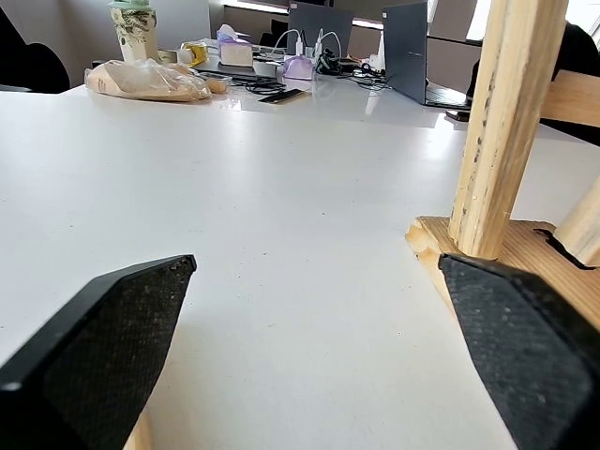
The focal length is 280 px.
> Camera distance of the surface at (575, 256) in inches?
9.0 in, roughly.
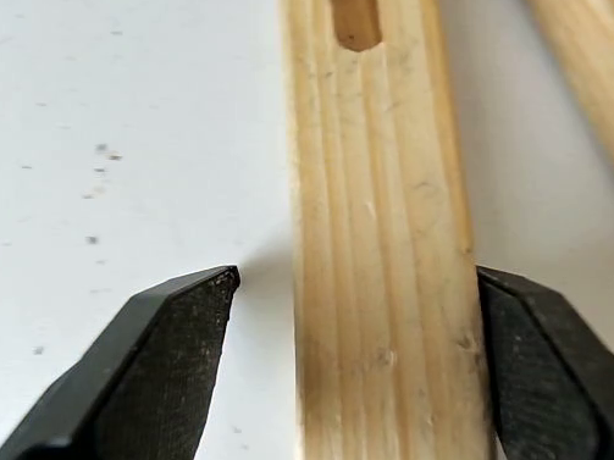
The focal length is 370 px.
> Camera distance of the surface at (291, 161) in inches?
3.6 in, roughly.
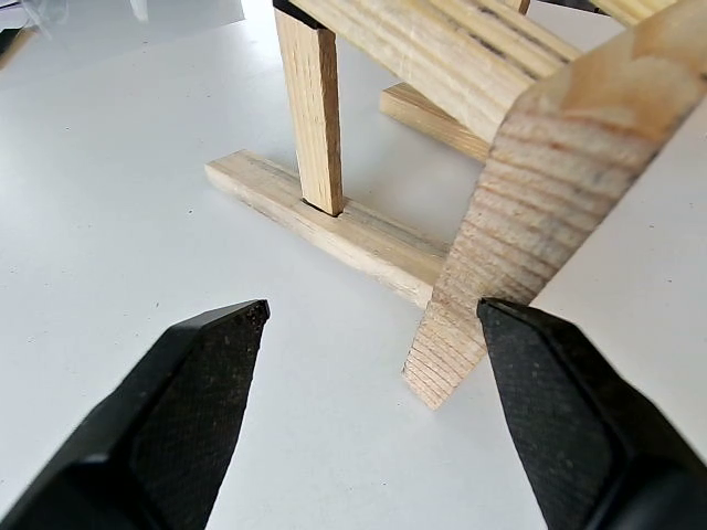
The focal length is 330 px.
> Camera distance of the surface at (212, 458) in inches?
2.7 in, roughly.
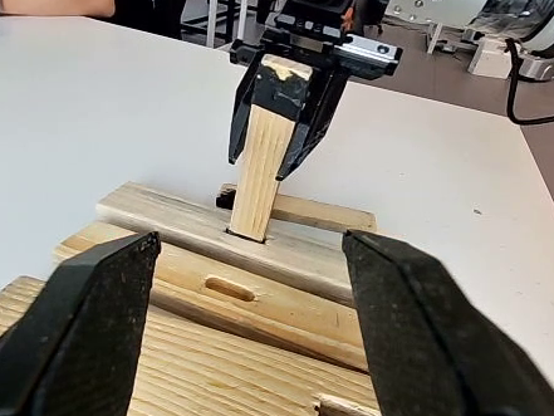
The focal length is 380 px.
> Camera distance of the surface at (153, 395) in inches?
6.3 in, roughly.
